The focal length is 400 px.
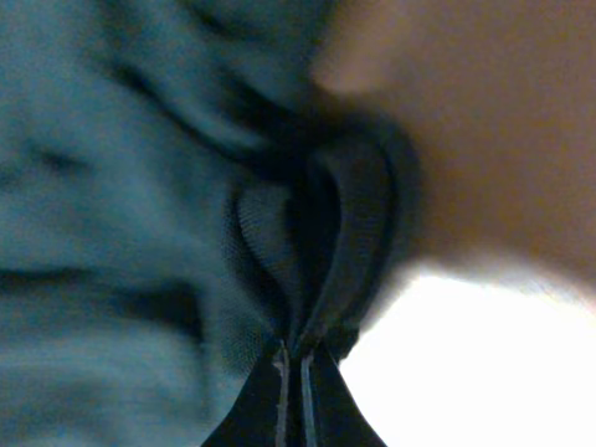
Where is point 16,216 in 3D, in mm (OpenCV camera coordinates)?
(-134, -3, 190)

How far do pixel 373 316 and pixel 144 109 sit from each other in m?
0.114

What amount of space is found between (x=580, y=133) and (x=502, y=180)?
0.073 feet

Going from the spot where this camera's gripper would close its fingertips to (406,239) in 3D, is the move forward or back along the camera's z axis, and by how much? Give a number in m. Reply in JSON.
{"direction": "forward", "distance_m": 0.036}

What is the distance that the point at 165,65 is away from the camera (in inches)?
5.71

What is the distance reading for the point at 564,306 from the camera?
115 millimetres

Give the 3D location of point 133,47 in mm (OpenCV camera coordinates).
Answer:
(-62, -66, 149)

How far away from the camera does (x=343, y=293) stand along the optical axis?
131mm

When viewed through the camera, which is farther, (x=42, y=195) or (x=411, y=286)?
(x=42, y=195)

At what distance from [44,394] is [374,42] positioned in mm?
218

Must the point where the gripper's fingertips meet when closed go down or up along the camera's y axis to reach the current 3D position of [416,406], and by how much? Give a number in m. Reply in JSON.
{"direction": "down", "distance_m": 0.029}

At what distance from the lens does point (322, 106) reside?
13.5 cm

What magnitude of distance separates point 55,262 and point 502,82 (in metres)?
0.195

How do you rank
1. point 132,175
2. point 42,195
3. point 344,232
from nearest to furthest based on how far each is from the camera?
point 344,232 < point 132,175 < point 42,195

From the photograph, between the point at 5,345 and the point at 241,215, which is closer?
the point at 241,215

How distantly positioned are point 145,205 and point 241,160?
0.156 ft

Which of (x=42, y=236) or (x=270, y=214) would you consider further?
(x=42, y=236)

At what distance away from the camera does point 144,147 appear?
0.510ft

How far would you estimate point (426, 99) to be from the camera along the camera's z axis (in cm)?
12.3

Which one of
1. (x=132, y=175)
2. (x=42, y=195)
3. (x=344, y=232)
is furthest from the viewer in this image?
(x=42, y=195)

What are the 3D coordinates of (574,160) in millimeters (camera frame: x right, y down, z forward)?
(75, -17, 109)

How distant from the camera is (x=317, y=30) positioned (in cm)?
13.1

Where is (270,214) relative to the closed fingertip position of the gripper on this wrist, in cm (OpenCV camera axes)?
(-0.8, -3.7, 3.5)

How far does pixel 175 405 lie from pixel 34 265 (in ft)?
0.313

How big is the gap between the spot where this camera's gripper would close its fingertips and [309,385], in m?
0.026

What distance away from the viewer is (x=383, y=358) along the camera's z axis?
141 mm

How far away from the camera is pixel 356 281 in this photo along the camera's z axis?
0.133 meters
